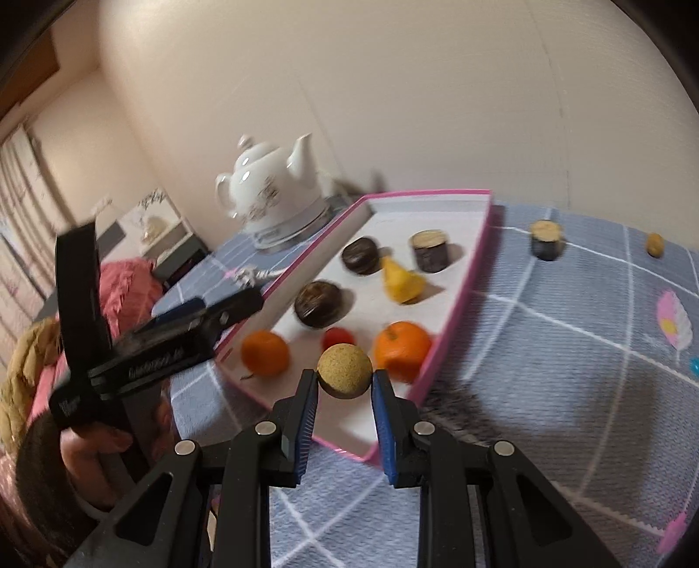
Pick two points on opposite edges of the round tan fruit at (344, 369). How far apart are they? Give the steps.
True span ≈ 2.6 cm
Edges: (337, 344), (352, 398)
Apparent span = √((352 − 337)² + (398 − 344)²) = 56 px
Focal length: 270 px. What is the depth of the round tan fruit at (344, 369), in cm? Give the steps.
Distance = focal length × true span ÷ apparent span = 270 × 2.6 ÷ 56 = 12.5 cm
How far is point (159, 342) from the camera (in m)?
0.113
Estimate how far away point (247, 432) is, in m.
0.074
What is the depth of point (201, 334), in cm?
12.4
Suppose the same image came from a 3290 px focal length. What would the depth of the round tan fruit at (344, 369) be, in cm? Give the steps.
Distance = focal length × true span ÷ apparent span = 3290 × 2.6 ÷ 56 = 152.8 cm
